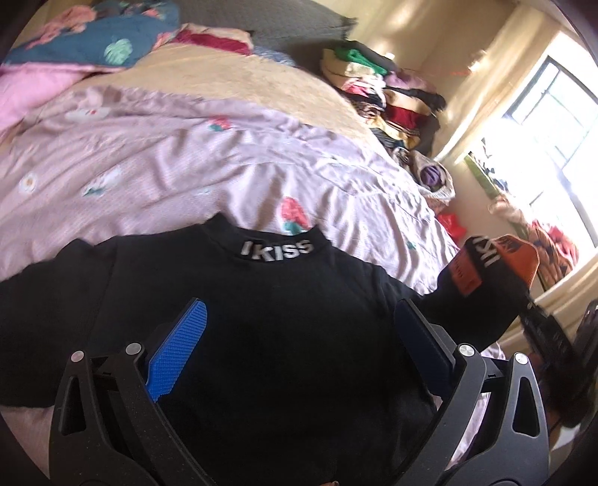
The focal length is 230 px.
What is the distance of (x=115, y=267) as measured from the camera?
16.8cm

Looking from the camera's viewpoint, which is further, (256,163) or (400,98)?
(400,98)

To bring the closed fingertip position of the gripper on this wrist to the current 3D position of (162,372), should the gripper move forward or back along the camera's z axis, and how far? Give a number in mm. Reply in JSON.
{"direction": "back", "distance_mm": 69}

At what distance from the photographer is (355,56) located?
116.6 centimetres

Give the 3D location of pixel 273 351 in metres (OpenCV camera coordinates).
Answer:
(-0.025, 0.109, 0.202)

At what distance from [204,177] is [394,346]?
0.36 metres

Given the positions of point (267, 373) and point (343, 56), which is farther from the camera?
point (343, 56)

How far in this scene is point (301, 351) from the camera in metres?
0.21

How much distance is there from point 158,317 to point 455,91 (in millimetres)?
2285

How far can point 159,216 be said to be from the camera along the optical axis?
23.6 centimetres

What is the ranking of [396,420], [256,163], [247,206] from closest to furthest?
[396,420] < [247,206] < [256,163]

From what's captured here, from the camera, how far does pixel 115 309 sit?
15.0 centimetres

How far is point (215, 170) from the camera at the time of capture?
1.071ft

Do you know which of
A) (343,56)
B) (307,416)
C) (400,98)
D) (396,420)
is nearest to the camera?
(307,416)

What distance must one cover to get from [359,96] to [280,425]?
165.6 cm

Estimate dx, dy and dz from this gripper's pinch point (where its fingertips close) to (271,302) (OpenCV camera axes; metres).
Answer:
(-0.028, 0.031, 0.101)

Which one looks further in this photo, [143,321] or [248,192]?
[248,192]

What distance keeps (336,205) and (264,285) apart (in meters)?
0.24

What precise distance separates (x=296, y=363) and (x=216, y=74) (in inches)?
35.35

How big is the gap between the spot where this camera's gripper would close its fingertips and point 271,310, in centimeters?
10.7

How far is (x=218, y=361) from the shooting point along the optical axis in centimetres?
17.6

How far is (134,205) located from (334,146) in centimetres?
48.8

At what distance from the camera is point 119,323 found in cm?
14.6

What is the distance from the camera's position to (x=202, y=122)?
1.233 feet

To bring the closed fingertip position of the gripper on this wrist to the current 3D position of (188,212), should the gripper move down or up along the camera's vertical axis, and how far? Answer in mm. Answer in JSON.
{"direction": "up", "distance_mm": 66}

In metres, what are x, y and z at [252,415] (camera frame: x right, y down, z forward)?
(-0.041, 0.154, 0.154)

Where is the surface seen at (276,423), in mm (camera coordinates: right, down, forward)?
(-20, 167, 157)
